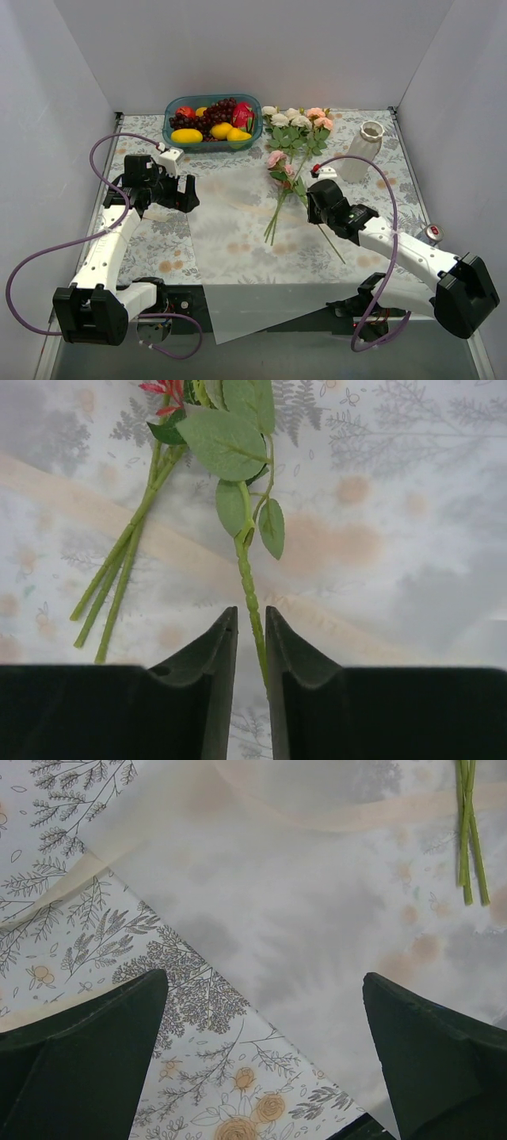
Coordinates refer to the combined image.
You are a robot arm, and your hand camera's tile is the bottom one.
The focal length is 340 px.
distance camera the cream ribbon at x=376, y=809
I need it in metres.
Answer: 0.314m or so.
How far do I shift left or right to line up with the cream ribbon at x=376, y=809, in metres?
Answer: About 0.103m right.
